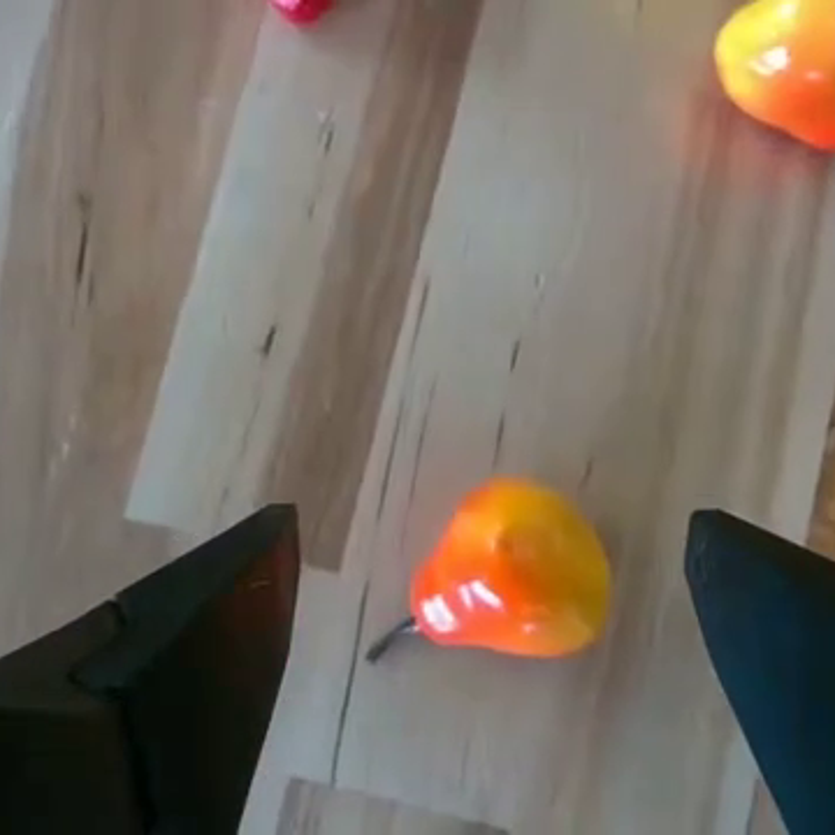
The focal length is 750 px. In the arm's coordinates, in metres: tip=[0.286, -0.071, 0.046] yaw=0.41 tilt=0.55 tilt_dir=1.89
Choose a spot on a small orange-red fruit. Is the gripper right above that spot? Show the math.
Small orange-red fruit: at (513, 569)
Where the gripper would land: (482, 556)
Error right in the picture ≈ 0.005 m
Error up in the picture ≈ -0.002 m
Picture right, in the arm's axes = (cos(yaw), sin(yaw)) = (cos(0.41), sin(0.41)) = (0.917, 0.399)
Picture up, in the arm's axes = (-sin(yaw), cos(yaw)) = (-0.399, 0.917)
Move = error right × picture right + error up × picture up = 0.005 × (0.917, 0.399) + (-0.002) × (-0.399, 0.917) = (0.005, 0.000) m
Goal = tip + move = (0.286, -0.071) + (0.005, 0.000) = (0.291, -0.071) m
Distance to move = √(0.005² + 0.000²) = 0.005 m
Lined up (within 0.02 m)? 0.005 < 0.02, so yes
